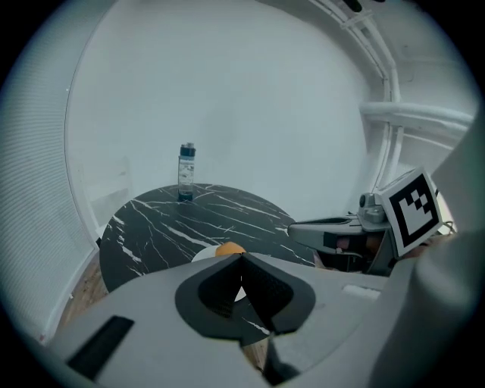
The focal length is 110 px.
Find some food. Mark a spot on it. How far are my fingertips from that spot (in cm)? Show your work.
Where the fingertips would meet: pixel (249, 247), depth ≈ 11.0 cm
Food: pixel (229, 249), depth ≈ 23.9 cm
Ahead = object depth - fingertip depth = 23.9 - 11.0 = 12.9 cm
Right of the fingertips ≈ -3.7 cm
Down from the fingertips ≈ 7.0 cm
Total distance = √(ahead² + right² + down²) = √(12.9² + (-3.7)² + 7.0²) = 15.1 cm
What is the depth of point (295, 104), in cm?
76.4
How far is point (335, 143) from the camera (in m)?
0.989
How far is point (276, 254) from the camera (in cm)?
33.4
